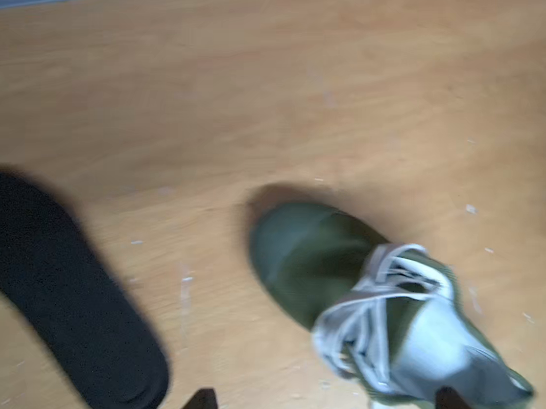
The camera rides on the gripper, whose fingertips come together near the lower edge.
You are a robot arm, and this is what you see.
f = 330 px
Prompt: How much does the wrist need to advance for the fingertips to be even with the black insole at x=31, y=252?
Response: 16.5 cm.

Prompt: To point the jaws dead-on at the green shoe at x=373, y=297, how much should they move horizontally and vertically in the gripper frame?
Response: Right 3.8 cm, down 5.6 cm.

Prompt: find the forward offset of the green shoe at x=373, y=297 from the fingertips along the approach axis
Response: 10.9 cm.

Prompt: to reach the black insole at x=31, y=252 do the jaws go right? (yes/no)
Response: No.

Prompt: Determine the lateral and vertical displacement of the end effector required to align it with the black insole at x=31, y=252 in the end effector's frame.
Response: Left 23.4 cm, down 5.9 cm.

